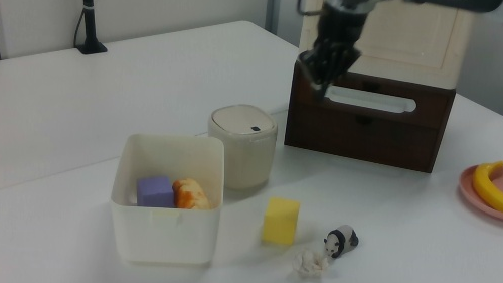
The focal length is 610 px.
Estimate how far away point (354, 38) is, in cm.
98.1
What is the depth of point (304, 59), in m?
1.00
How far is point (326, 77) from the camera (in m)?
1.04
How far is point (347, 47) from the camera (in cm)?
102.8
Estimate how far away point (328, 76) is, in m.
1.06
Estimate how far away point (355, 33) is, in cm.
97.5
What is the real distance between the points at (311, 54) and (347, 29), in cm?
7.1
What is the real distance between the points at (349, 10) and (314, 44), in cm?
8.2
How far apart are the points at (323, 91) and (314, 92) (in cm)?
1.7
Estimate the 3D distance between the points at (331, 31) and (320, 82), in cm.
10.4
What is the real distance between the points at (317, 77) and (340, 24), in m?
0.10
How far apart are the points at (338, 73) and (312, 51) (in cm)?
8.4
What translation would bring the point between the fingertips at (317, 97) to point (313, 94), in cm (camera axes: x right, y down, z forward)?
-0.8, -0.3, -1.6
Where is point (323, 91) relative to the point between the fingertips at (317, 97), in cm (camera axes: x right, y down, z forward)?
0.9, -0.9, -1.4
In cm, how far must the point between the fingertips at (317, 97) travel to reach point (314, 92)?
2.2
